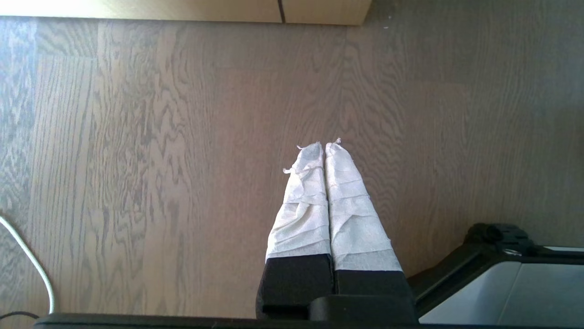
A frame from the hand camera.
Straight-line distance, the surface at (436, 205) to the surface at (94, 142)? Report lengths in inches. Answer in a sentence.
In the real scene, the surface at (436, 205) and the surface at (94, 142) are separated by 28.1 in, point to point.
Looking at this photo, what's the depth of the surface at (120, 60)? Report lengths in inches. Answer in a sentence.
The image puts the surface at (120, 60) at a depth of 23.9 in.
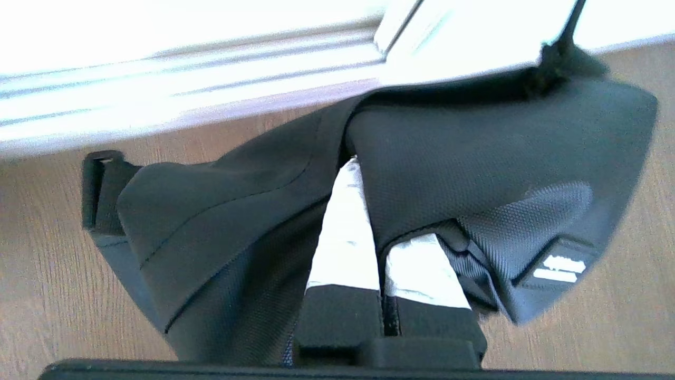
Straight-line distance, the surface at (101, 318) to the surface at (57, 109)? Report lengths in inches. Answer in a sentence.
In the real scene, the surface at (101, 318) and the surface at (57, 109) are separated by 13.6 in, point to point.
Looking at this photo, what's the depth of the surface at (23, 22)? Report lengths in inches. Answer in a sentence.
The image puts the surface at (23, 22) at a depth of 18.8 in.
